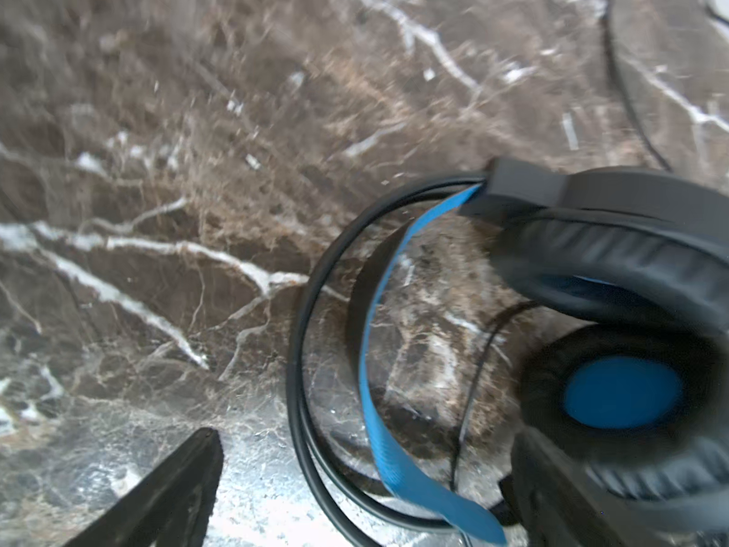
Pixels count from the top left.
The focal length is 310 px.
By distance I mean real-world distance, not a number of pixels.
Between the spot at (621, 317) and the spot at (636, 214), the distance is 0.065 m.
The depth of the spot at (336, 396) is 0.167 m.
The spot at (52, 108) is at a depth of 0.133 m.
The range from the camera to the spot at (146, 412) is 0.140 m.
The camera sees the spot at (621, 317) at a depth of 0.163 m.
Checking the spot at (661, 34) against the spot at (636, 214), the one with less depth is the spot at (636, 214).
